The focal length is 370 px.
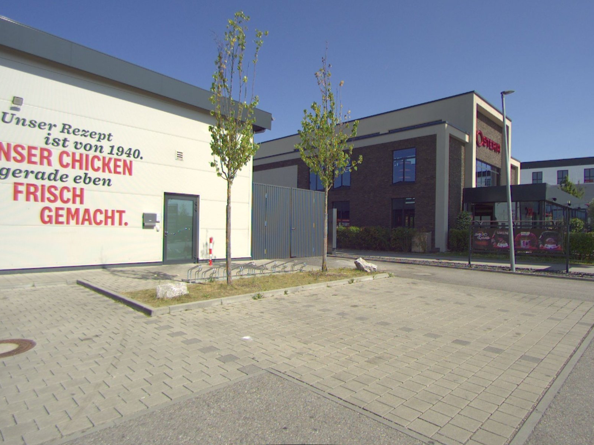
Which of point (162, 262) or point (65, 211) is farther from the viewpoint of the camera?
point (162, 262)

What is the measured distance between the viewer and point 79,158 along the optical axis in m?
10.4

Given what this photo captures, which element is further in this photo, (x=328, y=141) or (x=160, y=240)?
(x=160, y=240)

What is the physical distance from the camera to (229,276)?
913 centimetres

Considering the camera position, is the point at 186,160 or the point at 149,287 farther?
the point at 186,160

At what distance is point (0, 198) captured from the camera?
9209 millimetres

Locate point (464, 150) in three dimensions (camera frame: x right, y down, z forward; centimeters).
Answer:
(1053, -438, 2278)

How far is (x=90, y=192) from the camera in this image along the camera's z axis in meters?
10.6

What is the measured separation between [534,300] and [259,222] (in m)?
10.2

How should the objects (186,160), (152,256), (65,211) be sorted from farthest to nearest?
(186,160) > (152,256) > (65,211)

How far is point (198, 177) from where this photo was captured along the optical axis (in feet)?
42.9

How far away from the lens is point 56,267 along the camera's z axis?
999 cm

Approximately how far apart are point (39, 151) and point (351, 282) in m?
8.75

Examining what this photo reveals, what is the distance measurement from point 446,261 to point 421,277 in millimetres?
4098

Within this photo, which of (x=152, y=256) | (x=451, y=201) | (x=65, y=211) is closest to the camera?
(x=65, y=211)

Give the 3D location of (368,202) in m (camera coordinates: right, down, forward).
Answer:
(4.65, -1.24, 23.66)

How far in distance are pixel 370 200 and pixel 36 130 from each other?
18.1 meters

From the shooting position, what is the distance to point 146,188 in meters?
11.8

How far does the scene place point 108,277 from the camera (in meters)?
8.91

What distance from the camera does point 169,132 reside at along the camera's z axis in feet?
40.4

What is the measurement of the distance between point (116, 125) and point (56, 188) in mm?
2474

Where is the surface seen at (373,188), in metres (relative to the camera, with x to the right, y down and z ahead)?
(4.93, -2.11, 23.42)

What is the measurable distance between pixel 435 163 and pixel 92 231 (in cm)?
1729
